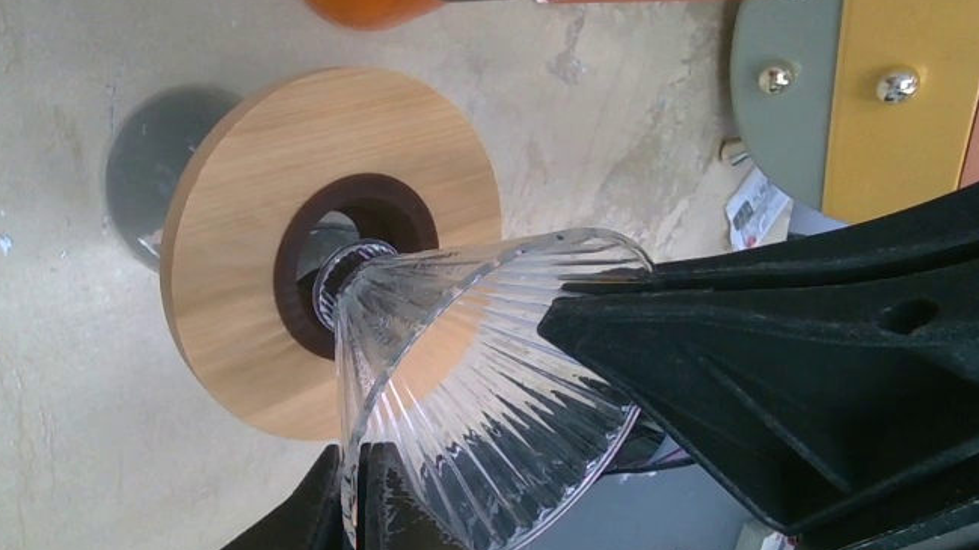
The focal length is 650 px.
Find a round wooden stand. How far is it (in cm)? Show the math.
Location: (347, 136)
Opposite edges: (198, 377), (432, 90)
Size in the image = sqrt((432 - 198)^2 + (377 - 90)^2) = 370 px
Real size ≈ 11.1 cm
Distance from the camera = focal length * real size / size in the image = 650 * 11.1 / 370 = 19.5 cm
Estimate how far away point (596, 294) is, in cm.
16.7
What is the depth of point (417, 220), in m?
0.211
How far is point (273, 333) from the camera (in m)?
0.195
